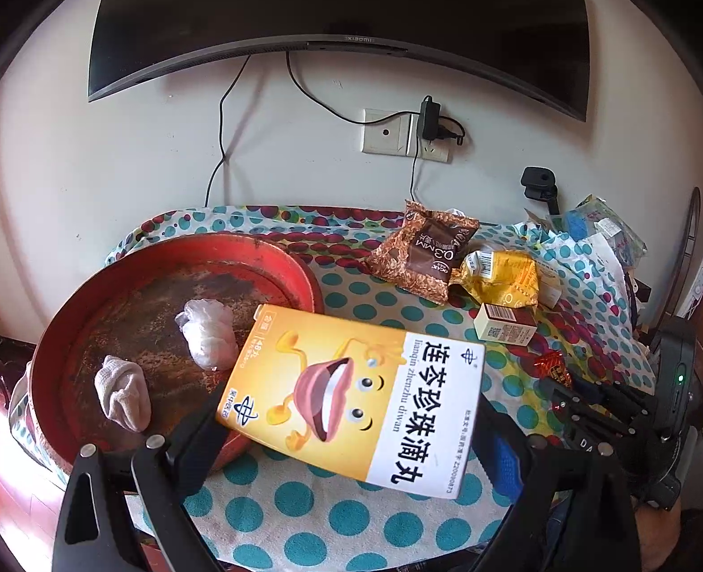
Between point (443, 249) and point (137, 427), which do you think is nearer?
point (137, 427)

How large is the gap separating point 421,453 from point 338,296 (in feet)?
0.786

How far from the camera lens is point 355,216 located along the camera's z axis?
0.484m

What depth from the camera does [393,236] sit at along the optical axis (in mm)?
328

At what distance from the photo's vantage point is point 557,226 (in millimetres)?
477

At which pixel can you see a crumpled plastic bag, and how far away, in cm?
(208,330), 19.5 cm

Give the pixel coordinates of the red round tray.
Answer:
(83,334)

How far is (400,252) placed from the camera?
33.1cm

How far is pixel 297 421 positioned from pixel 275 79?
0.516m

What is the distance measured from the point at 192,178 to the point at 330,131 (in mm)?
282

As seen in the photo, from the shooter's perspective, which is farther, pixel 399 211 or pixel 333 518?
pixel 399 211

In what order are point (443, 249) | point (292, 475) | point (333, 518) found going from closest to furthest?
1. point (333, 518)
2. point (292, 475)
3. point (443, 249)

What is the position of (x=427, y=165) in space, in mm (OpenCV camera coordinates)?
(150, -238, 491)

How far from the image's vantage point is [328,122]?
1.414 ft

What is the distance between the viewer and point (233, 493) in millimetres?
126

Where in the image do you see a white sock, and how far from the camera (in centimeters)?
(123, 397), 13.1 centimeters

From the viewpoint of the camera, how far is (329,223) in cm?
46.6

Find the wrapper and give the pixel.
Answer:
(552,368)

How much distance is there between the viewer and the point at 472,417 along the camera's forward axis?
72 mm

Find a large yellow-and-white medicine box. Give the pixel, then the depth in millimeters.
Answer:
(351, 392), 82 millimeters

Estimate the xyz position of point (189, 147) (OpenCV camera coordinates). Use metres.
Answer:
(-0.308, -0.273, 0.415)

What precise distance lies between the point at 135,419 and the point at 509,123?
0.724 metres
